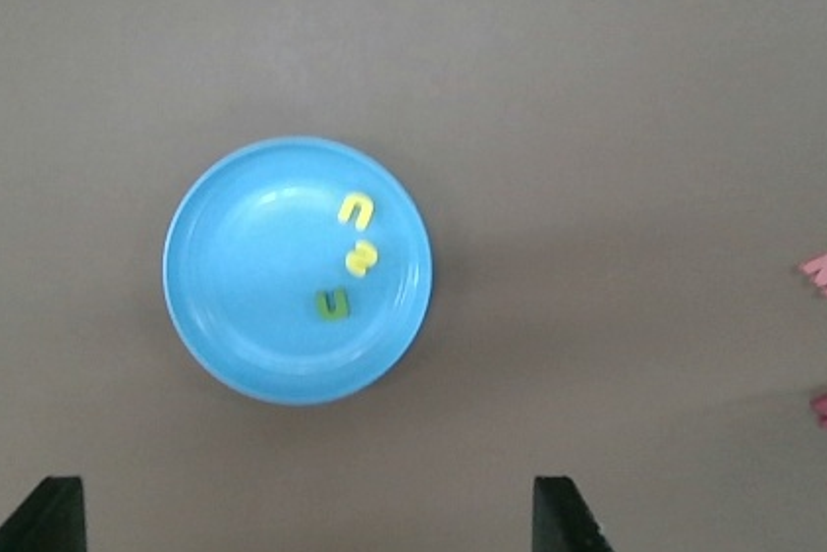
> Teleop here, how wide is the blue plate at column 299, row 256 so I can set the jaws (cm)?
~19.7cm.
